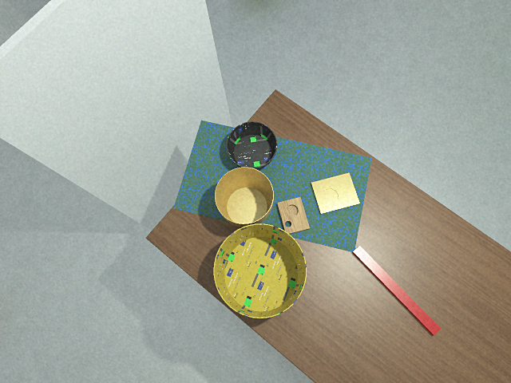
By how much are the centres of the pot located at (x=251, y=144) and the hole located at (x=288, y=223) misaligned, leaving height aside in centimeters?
22.3
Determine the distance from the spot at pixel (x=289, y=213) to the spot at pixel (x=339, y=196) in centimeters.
14.0
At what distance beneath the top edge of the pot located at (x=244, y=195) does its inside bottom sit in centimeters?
11.6
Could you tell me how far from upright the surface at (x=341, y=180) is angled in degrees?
90
